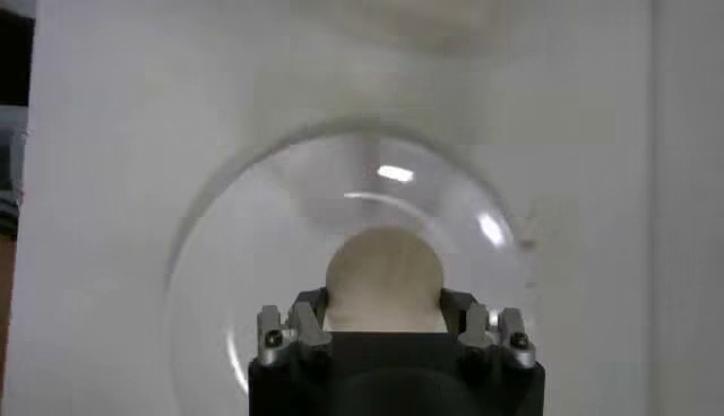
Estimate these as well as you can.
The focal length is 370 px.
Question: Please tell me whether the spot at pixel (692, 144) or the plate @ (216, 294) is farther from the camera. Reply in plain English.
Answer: Comparing the spot at pixel (692, 144) with the plate @ (216, 294), the object at greater depth is the spot at pixel (692, 144).

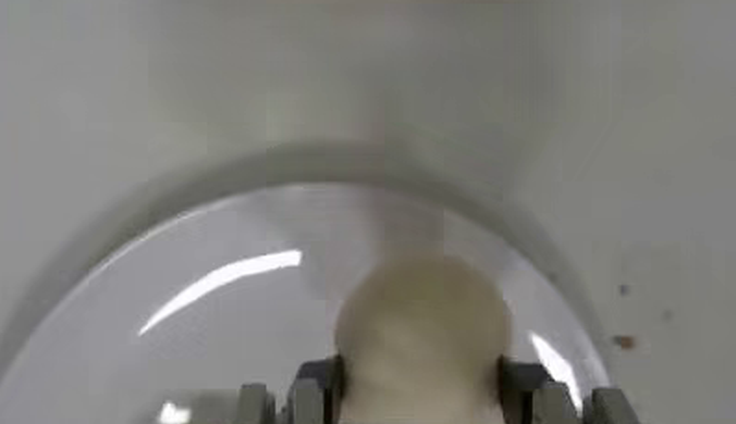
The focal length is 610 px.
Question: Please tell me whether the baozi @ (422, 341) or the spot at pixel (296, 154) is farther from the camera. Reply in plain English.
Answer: Comparing the baozi @ (422, 341) with the spot at pixel (296, 154), the object at greater depth is the spot at pixel (296, 154).

